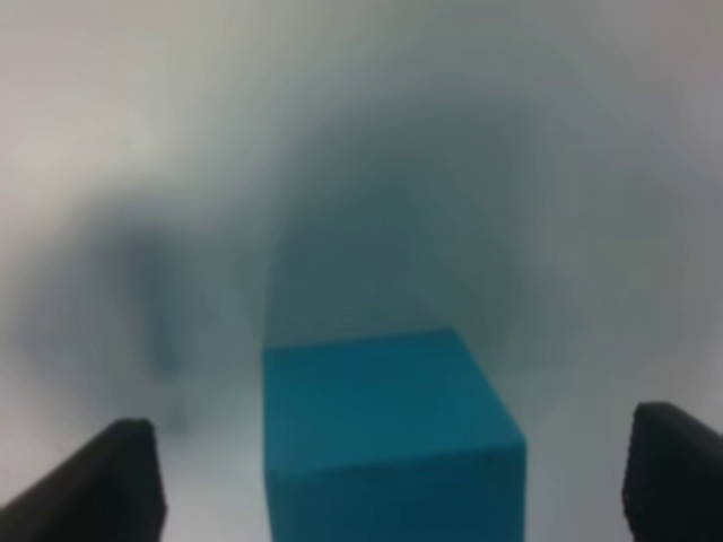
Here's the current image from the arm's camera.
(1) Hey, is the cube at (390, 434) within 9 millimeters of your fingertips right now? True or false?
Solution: false
